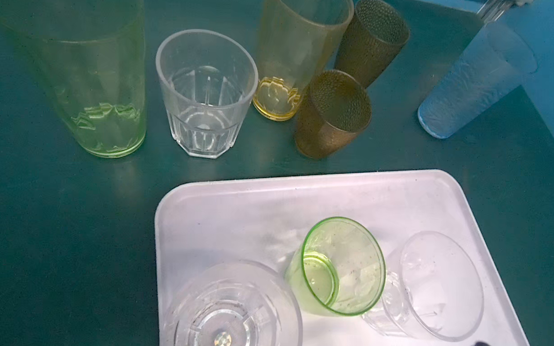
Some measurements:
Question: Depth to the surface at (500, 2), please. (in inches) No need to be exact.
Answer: about 23 inches

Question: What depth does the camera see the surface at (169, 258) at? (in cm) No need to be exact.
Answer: about 28 centimetres

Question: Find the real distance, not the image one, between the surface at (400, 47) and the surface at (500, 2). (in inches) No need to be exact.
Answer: about 18 inches

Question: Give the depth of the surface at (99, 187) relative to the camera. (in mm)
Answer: about 289 millimetres

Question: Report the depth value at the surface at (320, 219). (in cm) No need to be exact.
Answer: about 33 centimetres

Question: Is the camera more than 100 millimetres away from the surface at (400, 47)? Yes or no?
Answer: yes

